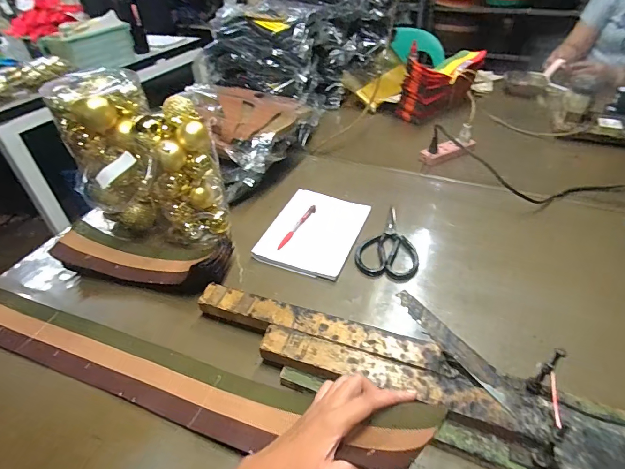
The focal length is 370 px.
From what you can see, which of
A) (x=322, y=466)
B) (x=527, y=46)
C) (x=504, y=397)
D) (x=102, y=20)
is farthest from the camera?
(x=527, y=46)

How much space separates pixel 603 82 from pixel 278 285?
1334 mm

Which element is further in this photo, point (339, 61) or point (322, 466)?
point (339, 61)

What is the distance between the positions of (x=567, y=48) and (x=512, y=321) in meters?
1.494

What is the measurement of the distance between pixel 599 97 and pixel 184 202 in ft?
4.600

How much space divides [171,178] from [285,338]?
0.308 m

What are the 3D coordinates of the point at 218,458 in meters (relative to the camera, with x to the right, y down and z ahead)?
(-0.106, 0.253, 0.422)

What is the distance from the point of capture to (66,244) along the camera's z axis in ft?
1.949

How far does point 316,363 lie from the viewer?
443 mm

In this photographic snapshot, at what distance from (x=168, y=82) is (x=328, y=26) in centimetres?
100.5

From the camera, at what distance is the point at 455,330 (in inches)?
20.32

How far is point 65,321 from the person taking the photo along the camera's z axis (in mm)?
566

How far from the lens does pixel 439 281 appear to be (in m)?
0.587

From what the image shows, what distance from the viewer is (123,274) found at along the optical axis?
58.2 centimetres

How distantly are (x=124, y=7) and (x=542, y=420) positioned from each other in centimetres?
179.9

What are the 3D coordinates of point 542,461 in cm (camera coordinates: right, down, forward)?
(22.2, 21.9, 36.2)

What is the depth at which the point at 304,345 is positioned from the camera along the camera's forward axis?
460 millimetres

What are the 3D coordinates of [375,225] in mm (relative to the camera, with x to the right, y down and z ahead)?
(116, -17, 686)

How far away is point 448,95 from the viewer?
1.064 metres

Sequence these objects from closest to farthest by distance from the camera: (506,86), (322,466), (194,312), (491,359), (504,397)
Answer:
1. (322,466)
2. (504,397)
3. (491,359)
4. (194,312)
5. (506,86)

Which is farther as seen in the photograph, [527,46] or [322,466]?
[527,46]

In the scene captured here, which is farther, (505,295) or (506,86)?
(506,86)

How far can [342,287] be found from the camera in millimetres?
586
